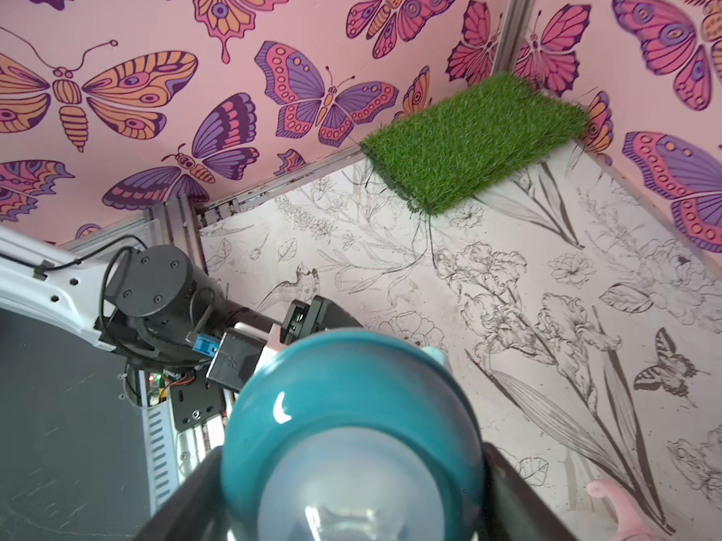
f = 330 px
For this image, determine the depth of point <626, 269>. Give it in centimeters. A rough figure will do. 51 centimeters.
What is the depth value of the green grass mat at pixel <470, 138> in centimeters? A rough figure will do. 61 centimeters.
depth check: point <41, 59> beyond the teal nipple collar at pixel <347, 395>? Yes.
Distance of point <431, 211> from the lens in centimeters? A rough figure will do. 57 centimeters.
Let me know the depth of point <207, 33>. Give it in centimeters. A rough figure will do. 48 centimeters.
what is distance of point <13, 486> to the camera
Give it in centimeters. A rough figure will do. 45 centimeters.
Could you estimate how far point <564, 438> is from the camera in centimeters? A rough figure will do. 42 centimeters.
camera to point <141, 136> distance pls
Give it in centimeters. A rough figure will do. 55 centimeters.
